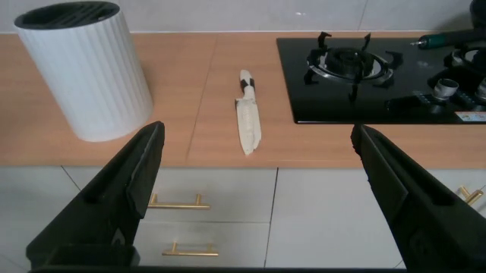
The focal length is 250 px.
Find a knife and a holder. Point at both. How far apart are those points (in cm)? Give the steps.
Knife: at (248, 120), depth ≈ 47.2 cm
Holder: at (84, 68), depth ≈ 35.6 cm
Offset in the image plane ≈ 25.0 cm
Depth offset = 47.2 − 35.6 = 11.6 cm
Total distance = √(offset in the image plane² + depth offset²) = √(25.0² + 11.6²) = 27.6 cm
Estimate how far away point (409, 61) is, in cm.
66.5
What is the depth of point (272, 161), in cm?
42.0
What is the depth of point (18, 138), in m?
0.463
